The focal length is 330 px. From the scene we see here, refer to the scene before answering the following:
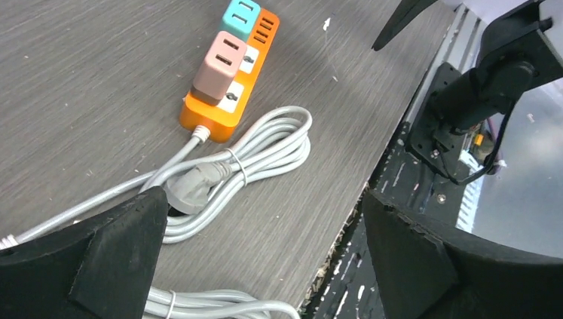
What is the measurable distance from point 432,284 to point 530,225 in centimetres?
44.6

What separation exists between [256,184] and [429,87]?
0.31 m

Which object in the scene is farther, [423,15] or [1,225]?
[423,15]

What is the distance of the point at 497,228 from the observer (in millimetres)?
400

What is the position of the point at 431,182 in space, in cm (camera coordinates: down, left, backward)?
(2.7, -17.5, -38.5)

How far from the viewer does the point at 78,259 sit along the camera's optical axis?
79 mm

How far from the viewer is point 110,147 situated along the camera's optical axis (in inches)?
10.02

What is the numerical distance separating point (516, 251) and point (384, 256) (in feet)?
0.16

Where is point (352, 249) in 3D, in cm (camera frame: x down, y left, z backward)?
(8.5, -6.6, -30.7)

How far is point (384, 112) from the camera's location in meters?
0.41

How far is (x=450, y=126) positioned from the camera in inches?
16.62

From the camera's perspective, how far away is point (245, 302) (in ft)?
0.78

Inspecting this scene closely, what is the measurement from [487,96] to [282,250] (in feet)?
0.93

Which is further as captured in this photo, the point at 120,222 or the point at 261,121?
the point at 261,121

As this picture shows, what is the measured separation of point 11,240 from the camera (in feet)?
0.66

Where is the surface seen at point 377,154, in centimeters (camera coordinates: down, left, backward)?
(-0.5, -10.8, -37.2)

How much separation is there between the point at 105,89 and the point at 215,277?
0.18 meters

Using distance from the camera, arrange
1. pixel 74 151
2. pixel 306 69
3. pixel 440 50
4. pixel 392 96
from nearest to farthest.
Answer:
pixel 74 151
pixel 306 69
pixel 392 96
pixel 440 50

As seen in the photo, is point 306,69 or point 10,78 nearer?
point 10,78

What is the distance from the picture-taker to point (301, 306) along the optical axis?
0.879 feet

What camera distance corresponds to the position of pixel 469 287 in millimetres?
71

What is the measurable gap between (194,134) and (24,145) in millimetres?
123

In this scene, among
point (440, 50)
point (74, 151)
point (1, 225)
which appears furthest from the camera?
point (440, 50)
